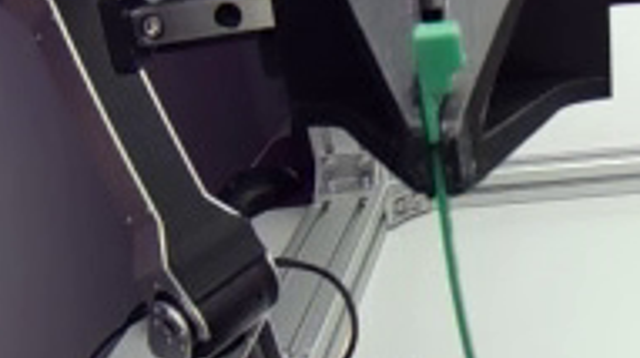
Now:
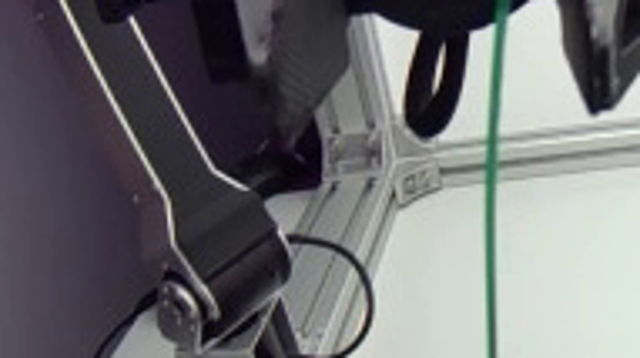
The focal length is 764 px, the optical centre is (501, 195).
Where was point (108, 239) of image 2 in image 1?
[104, 245]
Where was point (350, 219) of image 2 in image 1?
[338, 241]
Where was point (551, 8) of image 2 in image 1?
hidden
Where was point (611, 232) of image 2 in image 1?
[596, 262]
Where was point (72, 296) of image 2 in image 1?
[66, 301]
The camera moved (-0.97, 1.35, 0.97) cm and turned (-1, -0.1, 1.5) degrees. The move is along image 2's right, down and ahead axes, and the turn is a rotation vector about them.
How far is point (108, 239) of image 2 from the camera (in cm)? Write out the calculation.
In image 1: (104, 245)
Lens distortion: too large to triangulate
Estimated depth ≈ 182.1 cm
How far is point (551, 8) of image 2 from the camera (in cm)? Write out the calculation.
In image 1: hidden, so can't triangulate
Estimated depth ≈ 76.6 cm
